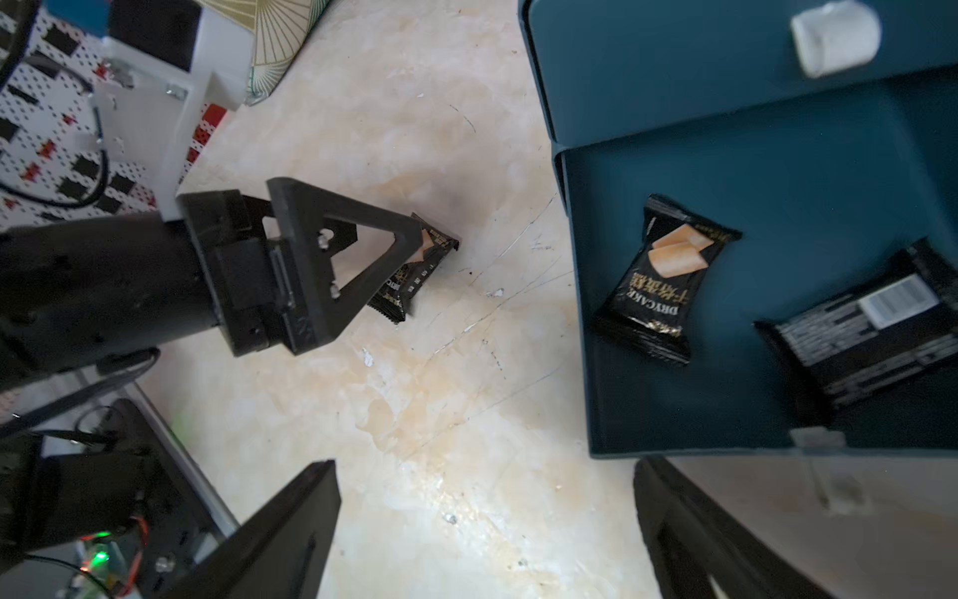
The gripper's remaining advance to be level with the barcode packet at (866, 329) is 7.4 centimetres.
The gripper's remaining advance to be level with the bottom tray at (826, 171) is 14.2 centimetres.
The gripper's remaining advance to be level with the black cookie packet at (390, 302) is 16.5 centimetres.
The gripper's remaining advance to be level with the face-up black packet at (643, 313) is 10.5 centimetres.
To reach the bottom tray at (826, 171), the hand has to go right.
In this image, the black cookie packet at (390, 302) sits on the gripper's left.
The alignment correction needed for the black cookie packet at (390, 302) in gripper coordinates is 7.1 centimetres left and 3.2 centimetres down.
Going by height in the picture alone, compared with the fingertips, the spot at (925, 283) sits higher.
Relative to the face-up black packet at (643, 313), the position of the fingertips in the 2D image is lower.
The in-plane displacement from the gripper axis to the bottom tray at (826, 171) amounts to 19.8 centimetres right and 6.1 centimetres up.
